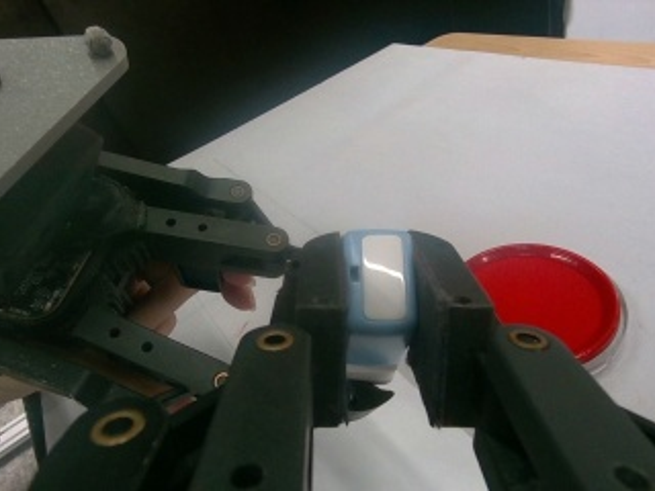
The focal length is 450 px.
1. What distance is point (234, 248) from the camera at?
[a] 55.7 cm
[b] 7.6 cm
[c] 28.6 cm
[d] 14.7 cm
d
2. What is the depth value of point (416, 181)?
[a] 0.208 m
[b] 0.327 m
b
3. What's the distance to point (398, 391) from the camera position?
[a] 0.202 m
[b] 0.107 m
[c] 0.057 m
a
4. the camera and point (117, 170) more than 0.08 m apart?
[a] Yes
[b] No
a
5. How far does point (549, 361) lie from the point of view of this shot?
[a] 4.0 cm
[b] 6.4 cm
b
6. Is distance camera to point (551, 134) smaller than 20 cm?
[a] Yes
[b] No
b
